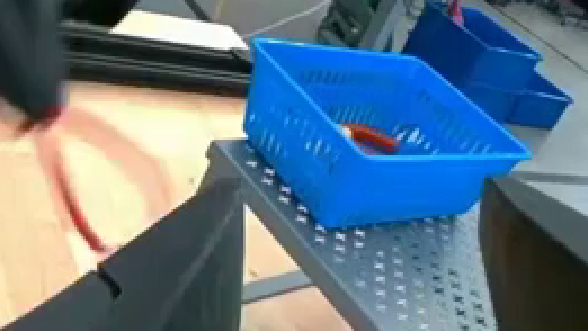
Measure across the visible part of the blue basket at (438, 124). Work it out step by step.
True size ≈ 16.5 cm
Edge pixels: (245, 126), (525, 159)
Size in the image = √((525 - 245)² + (159 - 126)²) = 282 px
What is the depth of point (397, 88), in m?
0.508
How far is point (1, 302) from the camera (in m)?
0.432
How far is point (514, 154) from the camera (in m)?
0.440
